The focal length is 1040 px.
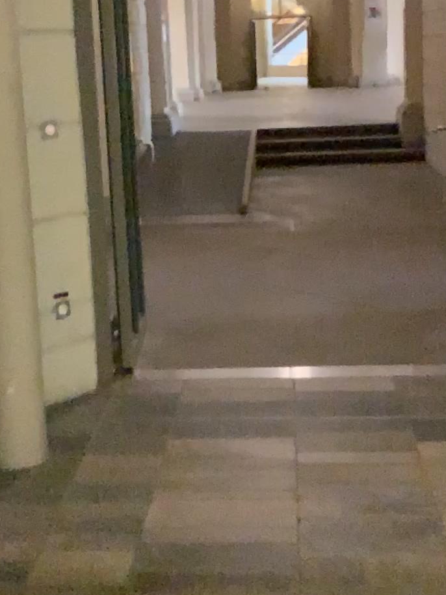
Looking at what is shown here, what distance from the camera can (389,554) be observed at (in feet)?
10.5

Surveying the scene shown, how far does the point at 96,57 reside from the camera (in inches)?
181

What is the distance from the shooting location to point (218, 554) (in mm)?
3250

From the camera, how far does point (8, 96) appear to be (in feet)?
12.0

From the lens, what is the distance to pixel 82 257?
4588mm

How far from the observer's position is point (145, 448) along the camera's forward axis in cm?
408

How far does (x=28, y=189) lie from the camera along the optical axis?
12.7 ft

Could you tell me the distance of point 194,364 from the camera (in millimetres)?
4992

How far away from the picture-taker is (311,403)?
445cm
